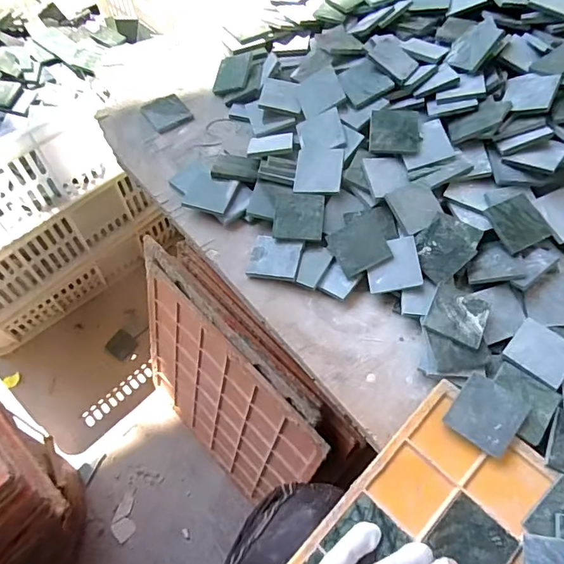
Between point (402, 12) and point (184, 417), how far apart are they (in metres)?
0.714

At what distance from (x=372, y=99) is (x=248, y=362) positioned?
330 mm

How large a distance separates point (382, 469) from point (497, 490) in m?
0.087

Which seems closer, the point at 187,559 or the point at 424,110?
the point at 424,110

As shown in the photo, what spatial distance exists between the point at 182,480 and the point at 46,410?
0.905ft

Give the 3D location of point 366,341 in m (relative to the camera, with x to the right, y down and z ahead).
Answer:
(0.078, 0.054, 0.432)

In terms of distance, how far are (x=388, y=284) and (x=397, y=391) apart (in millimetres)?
98

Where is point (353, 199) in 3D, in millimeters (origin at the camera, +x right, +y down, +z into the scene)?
(73, -83, 474)

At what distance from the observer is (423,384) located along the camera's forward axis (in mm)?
411

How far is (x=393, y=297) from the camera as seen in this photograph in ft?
1.475

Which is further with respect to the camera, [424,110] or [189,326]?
[189,326]

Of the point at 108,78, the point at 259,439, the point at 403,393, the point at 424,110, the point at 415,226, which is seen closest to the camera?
the point at 403,393

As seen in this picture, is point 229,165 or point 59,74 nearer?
point 229,165

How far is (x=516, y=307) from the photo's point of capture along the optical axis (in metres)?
0.433

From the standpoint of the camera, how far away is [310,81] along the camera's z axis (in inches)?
20.75

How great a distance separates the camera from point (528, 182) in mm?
455

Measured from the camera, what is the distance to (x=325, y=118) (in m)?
0.505

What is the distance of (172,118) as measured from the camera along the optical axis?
0.562 m

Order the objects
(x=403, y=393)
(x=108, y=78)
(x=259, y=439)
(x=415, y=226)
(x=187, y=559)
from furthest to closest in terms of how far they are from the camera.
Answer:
(x=187, y=559) → (x=259, y=439) → (x=108, y=78) → (x=415, y=226) → (x=403, y=393)

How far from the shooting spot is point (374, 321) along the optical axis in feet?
1.449

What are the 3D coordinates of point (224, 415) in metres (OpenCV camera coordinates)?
(-0.088, 0.202, 0.710)

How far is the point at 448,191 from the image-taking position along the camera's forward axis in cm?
47.1

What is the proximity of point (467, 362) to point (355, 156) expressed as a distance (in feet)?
0.760
